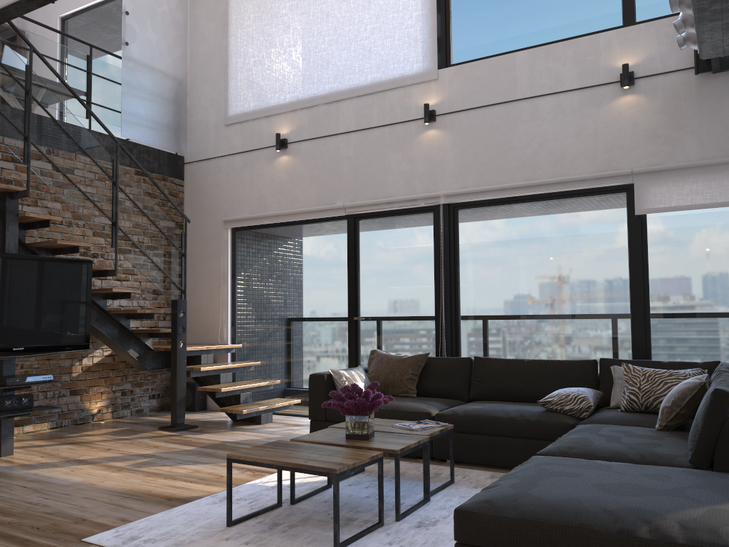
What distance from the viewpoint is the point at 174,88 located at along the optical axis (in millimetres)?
7307

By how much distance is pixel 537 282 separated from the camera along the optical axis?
5380 millimetres

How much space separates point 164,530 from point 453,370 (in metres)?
2.73

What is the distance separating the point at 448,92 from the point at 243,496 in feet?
13.0

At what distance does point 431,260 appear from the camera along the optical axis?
5.89 m

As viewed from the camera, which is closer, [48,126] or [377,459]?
[377,459]

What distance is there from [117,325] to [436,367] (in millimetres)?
3090

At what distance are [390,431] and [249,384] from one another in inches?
113

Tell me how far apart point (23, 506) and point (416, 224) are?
3.89 metres

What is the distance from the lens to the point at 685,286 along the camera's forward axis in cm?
481

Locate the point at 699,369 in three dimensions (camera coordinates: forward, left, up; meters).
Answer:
(4.18, -2.22, -0.57)

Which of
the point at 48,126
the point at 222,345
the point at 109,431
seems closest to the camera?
the point at 48,126

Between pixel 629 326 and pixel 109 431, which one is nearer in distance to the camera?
pixel 629 326

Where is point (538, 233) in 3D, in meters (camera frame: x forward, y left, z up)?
(5.39, -1.49, 0.42)

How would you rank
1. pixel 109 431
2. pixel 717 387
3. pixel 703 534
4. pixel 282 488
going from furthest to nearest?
pixel 109 431, pixel 282 488, pixel 717 387, pixel 703 534

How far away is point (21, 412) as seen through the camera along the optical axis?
4.62 m

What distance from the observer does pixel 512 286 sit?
5.49 metres

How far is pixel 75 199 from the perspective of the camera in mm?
5143

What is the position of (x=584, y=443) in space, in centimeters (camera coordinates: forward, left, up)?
(312, -109, -79)

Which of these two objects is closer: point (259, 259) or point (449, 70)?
point (449, 70)

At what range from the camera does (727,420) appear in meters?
2.67

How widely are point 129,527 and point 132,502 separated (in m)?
0.47

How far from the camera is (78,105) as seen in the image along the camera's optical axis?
6407 mm
